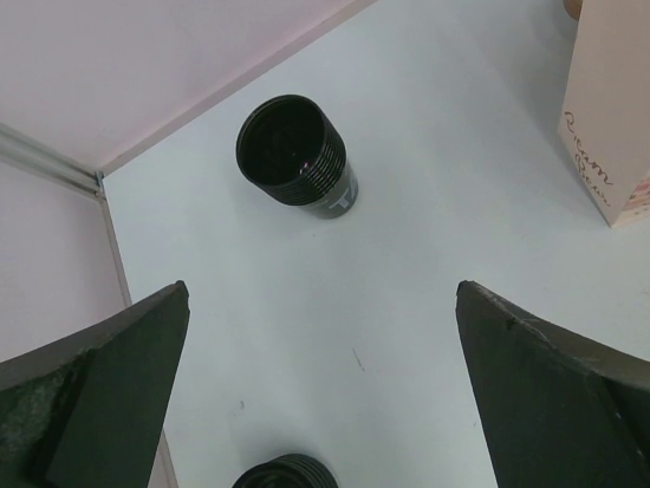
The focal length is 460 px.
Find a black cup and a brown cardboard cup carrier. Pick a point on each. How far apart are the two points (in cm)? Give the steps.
Black cup: pixel (291, 148), depth ≈ 46.5 cm
Brown cardboard cup carrier: pixel (630, 122), depth ≈ 30.2 cm
Difference in the image plane ≈ 23.6 cm
Depth difference = 46.5 - 30.2 = 16.3 cm
Total distance = √(difference in the image plane² + depth difference²) = √(23.6² + 16.3²) = 28.7 cm
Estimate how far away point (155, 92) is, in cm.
60.7
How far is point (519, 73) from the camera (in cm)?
49.0
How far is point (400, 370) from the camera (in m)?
0.452
